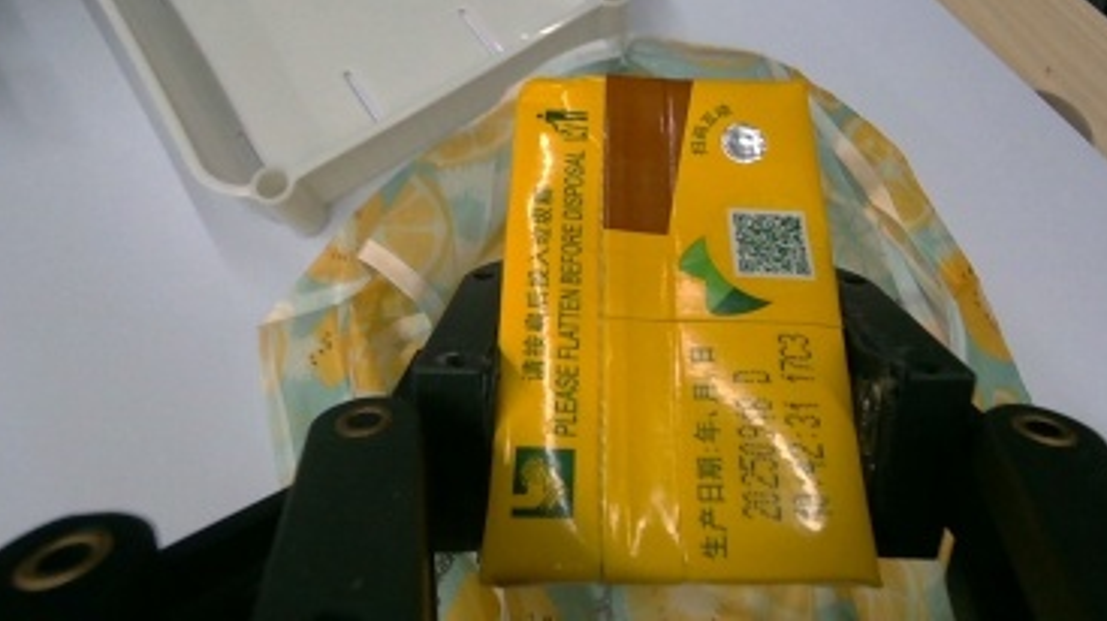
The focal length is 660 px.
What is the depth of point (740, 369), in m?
0.08
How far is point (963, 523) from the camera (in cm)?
7.0
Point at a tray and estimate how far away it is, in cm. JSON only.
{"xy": [327, 25], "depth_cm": 31.4}
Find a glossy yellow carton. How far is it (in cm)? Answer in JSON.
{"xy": [674, 471], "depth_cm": 7.2}
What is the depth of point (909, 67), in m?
0.32
